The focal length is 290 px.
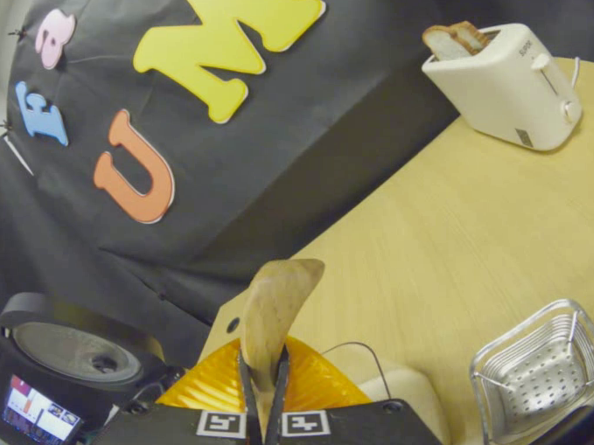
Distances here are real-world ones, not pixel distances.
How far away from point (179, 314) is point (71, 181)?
0.723 m

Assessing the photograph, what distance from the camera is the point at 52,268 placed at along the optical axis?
791mm

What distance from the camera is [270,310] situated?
108 millimetres

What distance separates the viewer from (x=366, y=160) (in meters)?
0.579

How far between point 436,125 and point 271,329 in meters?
0.570

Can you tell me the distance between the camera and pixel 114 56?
486 mm

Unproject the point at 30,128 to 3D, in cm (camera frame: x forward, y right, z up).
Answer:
(67.0, -98.6, 42.7)

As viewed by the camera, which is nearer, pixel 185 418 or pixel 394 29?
pixel 185 418

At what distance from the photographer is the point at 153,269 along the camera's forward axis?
954mm

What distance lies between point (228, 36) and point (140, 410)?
611mm

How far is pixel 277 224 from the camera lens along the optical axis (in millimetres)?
720

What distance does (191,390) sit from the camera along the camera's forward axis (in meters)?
0.082

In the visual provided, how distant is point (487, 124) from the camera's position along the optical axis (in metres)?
0.353

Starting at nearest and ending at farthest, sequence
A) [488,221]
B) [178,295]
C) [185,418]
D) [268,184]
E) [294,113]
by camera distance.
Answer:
[185,418]
[488,221]
[294,113]
[268,184]
[178,295]

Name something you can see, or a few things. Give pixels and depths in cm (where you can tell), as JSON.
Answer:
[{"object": "white toaster", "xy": [505, 87]}, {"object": "clear rice container", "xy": [404, 393]}, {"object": "spoon", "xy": [271, 310], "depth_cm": 10.8}, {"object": "holder", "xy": [535, 371]}, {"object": "table", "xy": [492, 240], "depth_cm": 29.3}]

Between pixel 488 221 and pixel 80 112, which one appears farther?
pixel 80 112

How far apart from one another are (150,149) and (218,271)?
0.472 m

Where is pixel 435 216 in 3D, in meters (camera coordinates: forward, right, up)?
(0.411, 0.215, 0.013)
